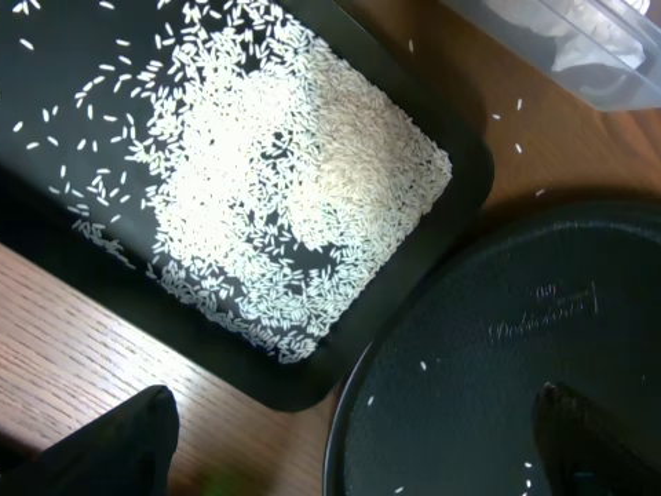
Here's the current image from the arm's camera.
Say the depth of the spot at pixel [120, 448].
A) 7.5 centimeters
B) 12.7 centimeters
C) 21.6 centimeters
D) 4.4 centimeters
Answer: A
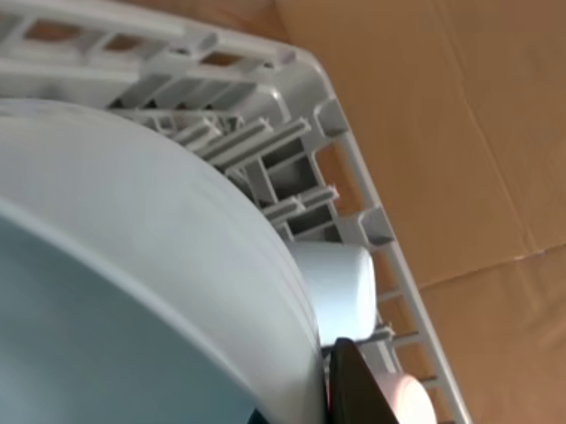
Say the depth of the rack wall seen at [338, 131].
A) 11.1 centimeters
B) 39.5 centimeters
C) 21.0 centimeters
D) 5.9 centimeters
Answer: B
